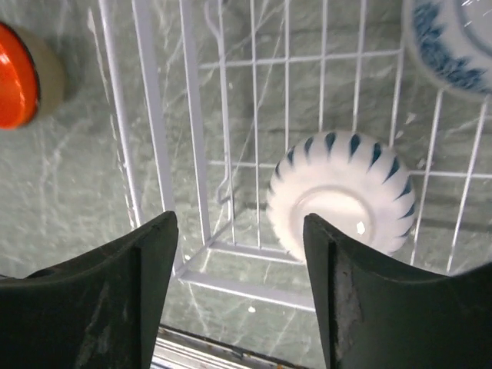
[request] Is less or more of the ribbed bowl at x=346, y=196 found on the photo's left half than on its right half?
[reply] less
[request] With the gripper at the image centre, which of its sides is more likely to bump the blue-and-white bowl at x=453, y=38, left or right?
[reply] right
